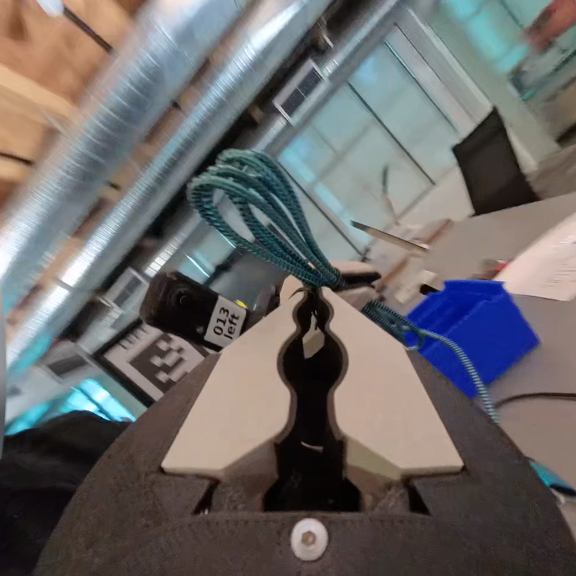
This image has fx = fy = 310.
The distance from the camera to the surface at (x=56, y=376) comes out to 4.5 metres.
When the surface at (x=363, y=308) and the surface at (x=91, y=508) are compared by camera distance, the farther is the surface at (x=363, y=308).
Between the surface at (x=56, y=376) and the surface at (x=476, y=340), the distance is 5.4 metres.
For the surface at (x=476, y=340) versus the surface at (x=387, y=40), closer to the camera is the surface at (x=476, y=340).
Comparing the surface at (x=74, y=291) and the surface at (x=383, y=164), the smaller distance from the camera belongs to the surface at (x=74, y=291).
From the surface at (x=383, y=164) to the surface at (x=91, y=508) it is 5.6 metres.
